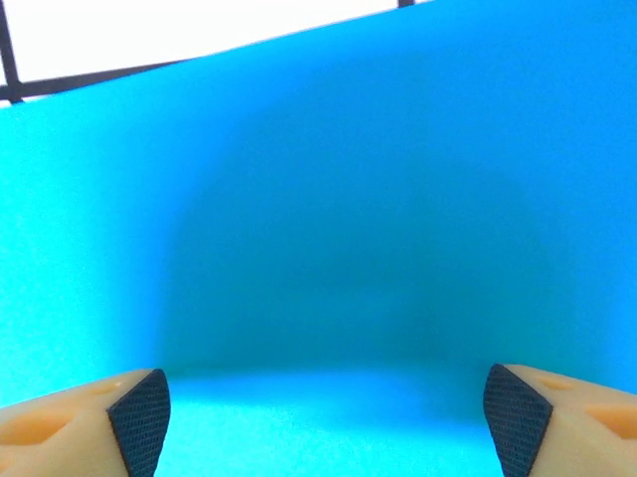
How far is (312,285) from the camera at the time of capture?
0.326ft

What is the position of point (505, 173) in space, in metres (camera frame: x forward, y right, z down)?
(0.091, 0.044, -0.016)

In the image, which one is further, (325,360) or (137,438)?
(325,360)

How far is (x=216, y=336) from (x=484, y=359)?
6.9 cm

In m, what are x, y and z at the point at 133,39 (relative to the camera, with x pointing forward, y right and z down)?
(0.095, -0.045, -0.050)

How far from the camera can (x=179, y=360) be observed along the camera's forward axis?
106 millimetres

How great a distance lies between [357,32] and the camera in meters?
0.090

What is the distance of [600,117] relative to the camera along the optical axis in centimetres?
8.7

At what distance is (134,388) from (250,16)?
0.283 ft

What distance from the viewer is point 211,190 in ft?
0.324

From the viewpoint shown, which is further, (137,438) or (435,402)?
(435,402)

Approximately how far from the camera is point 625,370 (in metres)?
0.095

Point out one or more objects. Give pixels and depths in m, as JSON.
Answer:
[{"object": "sheet", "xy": [318, 199], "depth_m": 0.096}]

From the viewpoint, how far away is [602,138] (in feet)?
0.288

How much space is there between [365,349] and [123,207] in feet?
0.238

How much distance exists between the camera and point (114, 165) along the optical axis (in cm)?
10.0

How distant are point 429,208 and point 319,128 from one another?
1.27 inches
